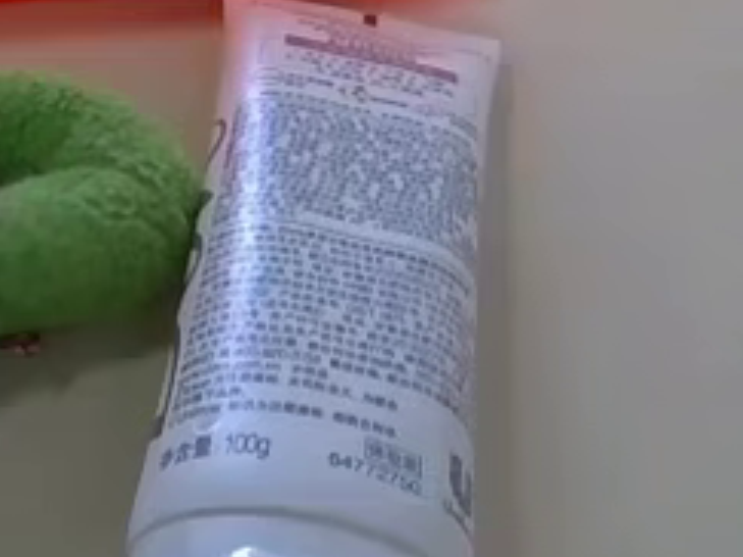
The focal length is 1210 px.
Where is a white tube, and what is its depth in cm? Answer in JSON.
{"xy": [301, 534], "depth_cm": 13.2}
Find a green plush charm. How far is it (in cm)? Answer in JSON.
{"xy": [62, 200], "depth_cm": 17.3}
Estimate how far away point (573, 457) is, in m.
0.20
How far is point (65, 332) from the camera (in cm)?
19.4
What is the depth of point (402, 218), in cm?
18.4
